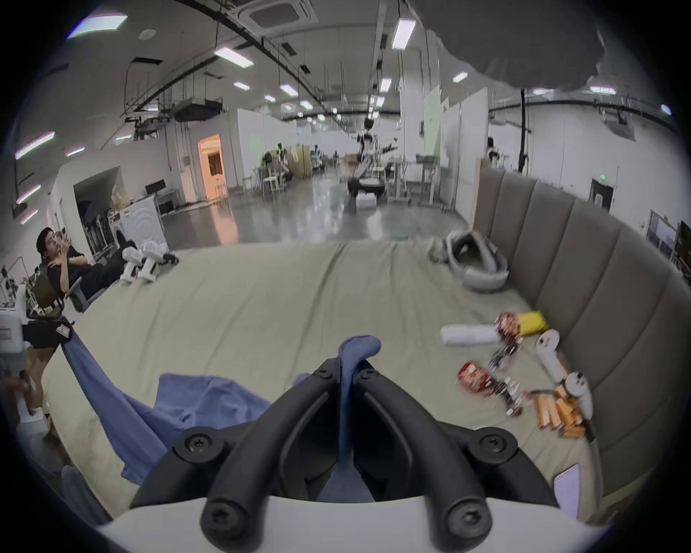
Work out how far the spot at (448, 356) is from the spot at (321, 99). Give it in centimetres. ~800.5 cm
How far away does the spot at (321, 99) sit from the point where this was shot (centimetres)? ~528.5 cm
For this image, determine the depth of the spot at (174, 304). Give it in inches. ~21.4 in
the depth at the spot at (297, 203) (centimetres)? ~387.2 cm
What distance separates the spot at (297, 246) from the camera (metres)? ~0.865 m
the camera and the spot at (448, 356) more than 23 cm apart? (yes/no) yes
